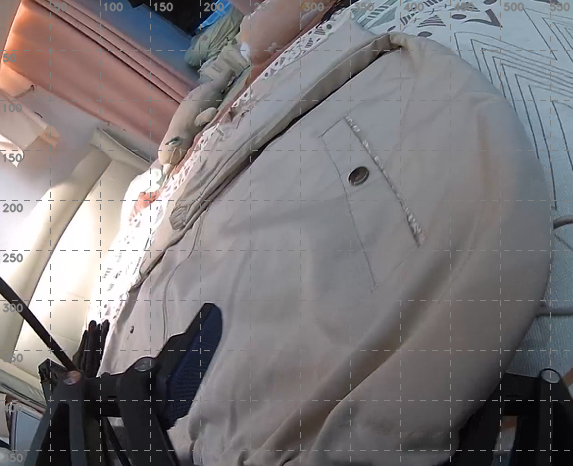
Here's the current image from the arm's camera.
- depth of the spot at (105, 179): 1.66m
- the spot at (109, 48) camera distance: 1.28m
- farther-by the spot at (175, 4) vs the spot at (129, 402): 1.36m
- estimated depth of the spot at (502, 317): 0.06m
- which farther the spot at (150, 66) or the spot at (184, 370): the spot at (150, 66)
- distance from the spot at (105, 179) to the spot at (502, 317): 2.11m
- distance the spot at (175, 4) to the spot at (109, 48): 0.56m
